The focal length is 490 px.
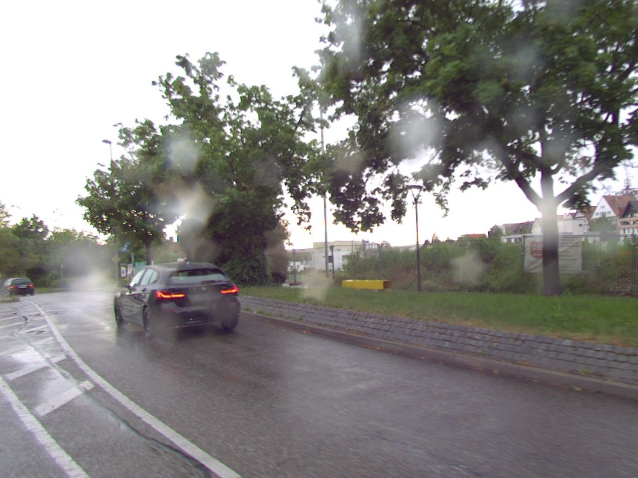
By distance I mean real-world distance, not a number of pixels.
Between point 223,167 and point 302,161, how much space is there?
2873 millimetres

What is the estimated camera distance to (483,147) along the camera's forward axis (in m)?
8.51

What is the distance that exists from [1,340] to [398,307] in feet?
26.6

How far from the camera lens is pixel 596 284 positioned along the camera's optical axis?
15312mm

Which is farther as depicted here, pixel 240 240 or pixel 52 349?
pixel 240 240

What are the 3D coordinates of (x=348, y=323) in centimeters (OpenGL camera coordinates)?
(58, -159, -937)

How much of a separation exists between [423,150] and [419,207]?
21.4ft

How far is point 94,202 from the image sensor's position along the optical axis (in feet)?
91.2

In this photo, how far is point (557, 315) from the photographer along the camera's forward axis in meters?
7.29

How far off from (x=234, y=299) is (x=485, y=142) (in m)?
5.15

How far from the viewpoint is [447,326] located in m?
7.49

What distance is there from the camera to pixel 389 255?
23.0 meters

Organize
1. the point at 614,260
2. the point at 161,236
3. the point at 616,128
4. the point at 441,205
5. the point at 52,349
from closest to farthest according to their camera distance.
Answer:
the point at 616,128, the point at 52,349, the point at 441,205, the point at 614,260, the point at 161,236

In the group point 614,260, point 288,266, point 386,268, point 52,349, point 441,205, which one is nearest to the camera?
point 52,349

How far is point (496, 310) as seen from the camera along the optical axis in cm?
805

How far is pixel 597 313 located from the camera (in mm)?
7012

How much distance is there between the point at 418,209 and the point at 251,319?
627cm

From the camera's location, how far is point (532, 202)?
10.6 meters

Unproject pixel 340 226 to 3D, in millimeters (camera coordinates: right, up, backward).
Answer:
(506, 291, -11278)

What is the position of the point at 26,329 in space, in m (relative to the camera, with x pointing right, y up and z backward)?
(-7.06, -2.14, -12.51)

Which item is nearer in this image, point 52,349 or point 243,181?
point 52,349

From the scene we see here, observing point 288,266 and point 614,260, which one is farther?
point 288,266

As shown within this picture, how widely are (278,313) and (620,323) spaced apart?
292 inches
